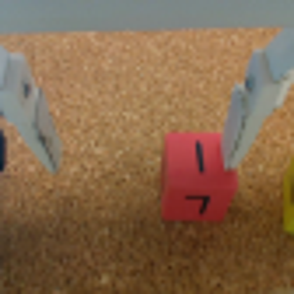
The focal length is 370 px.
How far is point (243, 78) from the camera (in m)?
0.268
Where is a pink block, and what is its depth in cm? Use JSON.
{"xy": [197, 183], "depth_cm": 16.9}
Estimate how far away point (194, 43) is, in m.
0.293
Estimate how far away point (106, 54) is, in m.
0.288
